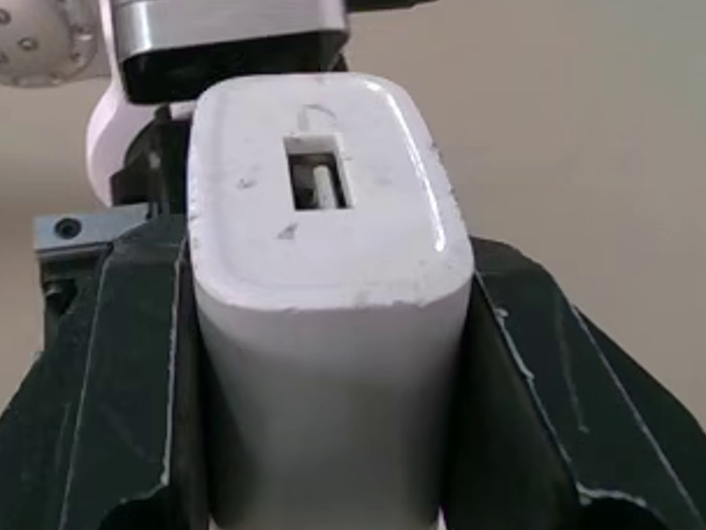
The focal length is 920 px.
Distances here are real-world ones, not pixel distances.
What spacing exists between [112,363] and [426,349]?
24mm

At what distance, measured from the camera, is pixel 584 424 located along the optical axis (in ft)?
0.220

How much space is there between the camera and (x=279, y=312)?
2.72 inches

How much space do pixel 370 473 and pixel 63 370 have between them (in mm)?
29

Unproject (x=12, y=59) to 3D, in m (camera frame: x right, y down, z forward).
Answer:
(-0.099, -0.059, 0.254)

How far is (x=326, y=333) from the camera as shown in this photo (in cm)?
7.1

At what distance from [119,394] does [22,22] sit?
210 mm

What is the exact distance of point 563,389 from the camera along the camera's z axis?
69mm

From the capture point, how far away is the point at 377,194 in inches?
3.16

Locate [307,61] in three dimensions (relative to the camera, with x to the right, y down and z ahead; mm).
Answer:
(-8, -35, 157)

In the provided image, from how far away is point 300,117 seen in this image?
3.55 inches

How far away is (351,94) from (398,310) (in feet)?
0.107

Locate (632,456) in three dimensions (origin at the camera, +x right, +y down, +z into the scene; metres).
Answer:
(0.019, 0.013, 0.066)

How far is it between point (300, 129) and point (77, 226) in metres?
0.102

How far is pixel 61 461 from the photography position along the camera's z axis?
6.0 centimetres

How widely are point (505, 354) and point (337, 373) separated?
13 mm

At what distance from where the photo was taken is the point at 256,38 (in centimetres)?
14.9

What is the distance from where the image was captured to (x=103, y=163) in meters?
0.208
